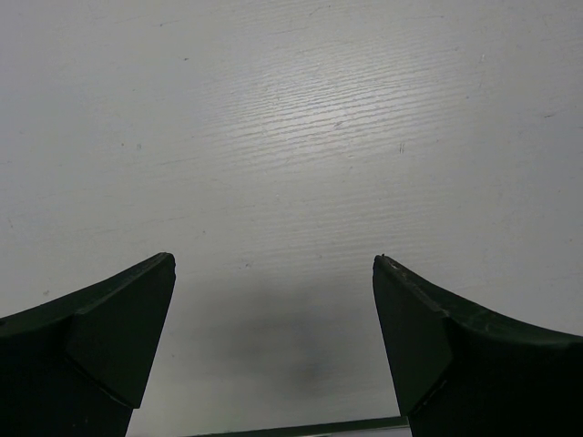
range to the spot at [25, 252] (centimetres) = 28.9
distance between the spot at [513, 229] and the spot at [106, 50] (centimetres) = 33.1
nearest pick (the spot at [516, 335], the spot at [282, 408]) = spot at [516, 335]
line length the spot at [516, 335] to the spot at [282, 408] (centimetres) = 25.2
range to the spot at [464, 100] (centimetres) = 25.2
